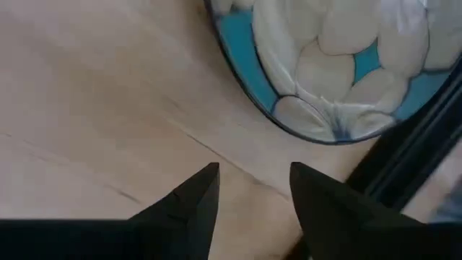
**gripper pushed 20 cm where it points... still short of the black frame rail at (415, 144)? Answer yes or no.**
no

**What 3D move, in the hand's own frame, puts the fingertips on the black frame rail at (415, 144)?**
Shift 17.5 cm to the right, 3.9 cm down and 11.9 cm forward.

